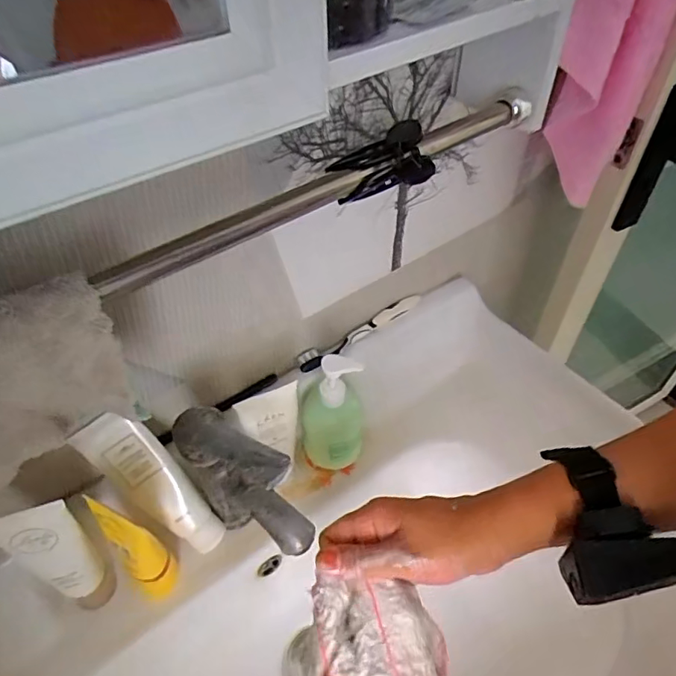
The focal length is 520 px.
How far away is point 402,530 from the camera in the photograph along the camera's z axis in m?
0.340

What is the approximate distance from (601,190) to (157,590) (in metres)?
0.651

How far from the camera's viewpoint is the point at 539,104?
0.429 metres

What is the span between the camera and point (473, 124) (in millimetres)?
412

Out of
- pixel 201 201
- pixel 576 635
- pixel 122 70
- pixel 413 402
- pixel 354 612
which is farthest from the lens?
pixel 413 402

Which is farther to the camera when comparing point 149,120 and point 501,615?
point 501,615

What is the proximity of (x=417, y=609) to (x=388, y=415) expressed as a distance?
28.2cm

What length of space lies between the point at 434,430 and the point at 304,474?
16.1cm

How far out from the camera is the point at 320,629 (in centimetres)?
33.3

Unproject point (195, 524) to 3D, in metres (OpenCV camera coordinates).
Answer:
(-0.136, 0.178, 0.496)

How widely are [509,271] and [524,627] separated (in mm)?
490

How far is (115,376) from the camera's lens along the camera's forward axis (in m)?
0.310

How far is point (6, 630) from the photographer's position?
1.457 feet

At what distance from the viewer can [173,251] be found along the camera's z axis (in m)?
0.307

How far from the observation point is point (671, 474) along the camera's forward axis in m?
0.321

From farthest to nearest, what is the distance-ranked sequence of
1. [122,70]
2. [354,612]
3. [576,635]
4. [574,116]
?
1. [574,116]
2. [576,635]
3. [354,612]
4. [122,70]

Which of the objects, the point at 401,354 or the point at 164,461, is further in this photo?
the point at 401,354

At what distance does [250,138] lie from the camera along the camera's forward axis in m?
0.255

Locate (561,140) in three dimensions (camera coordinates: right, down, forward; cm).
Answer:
(23.6, -20.9, 55.0)

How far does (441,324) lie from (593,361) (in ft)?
2.491

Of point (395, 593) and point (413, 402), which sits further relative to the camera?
point (413, 402)

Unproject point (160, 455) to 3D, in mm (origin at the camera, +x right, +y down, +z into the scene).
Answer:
(-163, 107, 475)
